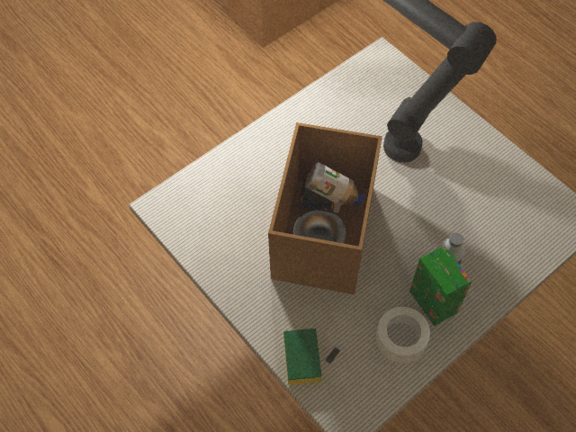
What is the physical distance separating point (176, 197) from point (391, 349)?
0.66 meters

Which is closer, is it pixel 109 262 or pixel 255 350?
pixel 255 350

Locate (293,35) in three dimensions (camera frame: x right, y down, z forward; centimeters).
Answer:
(2.4, -73.2, 308.4)

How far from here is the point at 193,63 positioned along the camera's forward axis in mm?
3011

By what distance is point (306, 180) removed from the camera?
5.789ft

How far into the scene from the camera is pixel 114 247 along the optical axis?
2.59m

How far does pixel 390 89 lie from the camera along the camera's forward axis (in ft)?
6.85

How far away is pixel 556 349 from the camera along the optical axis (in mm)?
2392

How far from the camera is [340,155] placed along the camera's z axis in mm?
1816

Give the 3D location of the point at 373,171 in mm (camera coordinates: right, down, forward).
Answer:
(190, -99, 1683)

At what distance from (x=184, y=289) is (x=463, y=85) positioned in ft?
4.39

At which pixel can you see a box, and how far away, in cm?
(439, 285), 159.9 cm

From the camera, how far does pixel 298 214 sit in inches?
74.03

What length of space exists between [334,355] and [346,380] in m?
0.06

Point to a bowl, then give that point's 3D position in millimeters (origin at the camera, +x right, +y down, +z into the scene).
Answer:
(320,226), at (80, 25, 1858)

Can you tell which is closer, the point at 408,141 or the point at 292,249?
the point at 292,249

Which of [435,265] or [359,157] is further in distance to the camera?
[359,157]

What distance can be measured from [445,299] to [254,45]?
1.75 metres

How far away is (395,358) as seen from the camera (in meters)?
1.67
